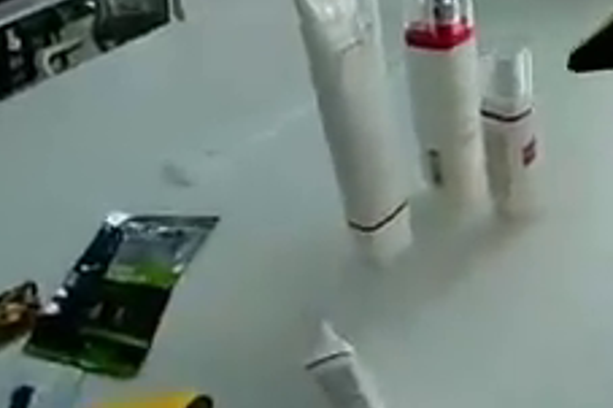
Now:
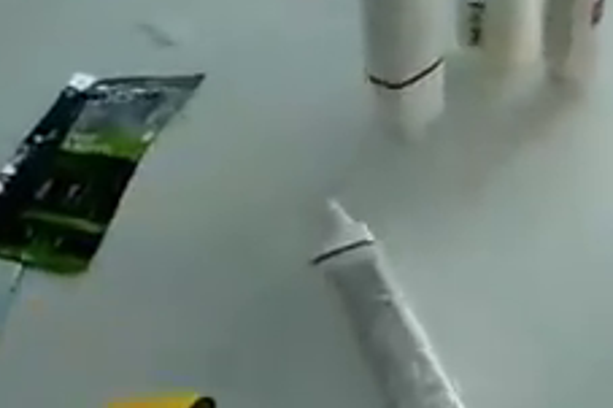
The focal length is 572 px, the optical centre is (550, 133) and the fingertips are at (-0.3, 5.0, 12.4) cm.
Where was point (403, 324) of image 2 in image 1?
out of view
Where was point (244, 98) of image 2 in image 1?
[252, 236]
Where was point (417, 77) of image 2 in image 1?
[384, 220]
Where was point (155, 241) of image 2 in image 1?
[187, 352]
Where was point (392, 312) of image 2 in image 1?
[362, 401]
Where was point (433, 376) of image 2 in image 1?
out of view
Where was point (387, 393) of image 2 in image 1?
out of view
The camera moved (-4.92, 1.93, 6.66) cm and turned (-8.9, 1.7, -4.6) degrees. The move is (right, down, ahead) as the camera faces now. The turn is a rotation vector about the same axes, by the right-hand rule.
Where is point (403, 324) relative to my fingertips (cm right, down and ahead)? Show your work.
In image 1: out of view, so can't triangulate
Estimated depth ≈ 16.8 cm
Right of the camera ≈ -4.6 cm
Down from the camera ≈ 6.0 cm
From the fingertips = (right, down, depth) - fingertips = (-4.6, 6.0, 16.8) - (-0.3, 5.0, 12.4) = (-4.3, 1.0, 4.4) cm
Is that point where the fingertips would close? no
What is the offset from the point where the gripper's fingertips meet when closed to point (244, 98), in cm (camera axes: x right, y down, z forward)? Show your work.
In image 1: (252, 236)
Lens distortion: too large to triangulate
Estimated depth ≈ 29.8 cm
Right of the camera ≈ -17.8 cm
Down from the camera ≈ -2.0 cm
From the fingertips = (right, down, depth) - fingertips = (-17.8, -2.0, 29.8) - (-0.3, 5.0, 12.4) = (-17.5, -7.0, 17.4) cm
Is that point where the fingertips would close? no
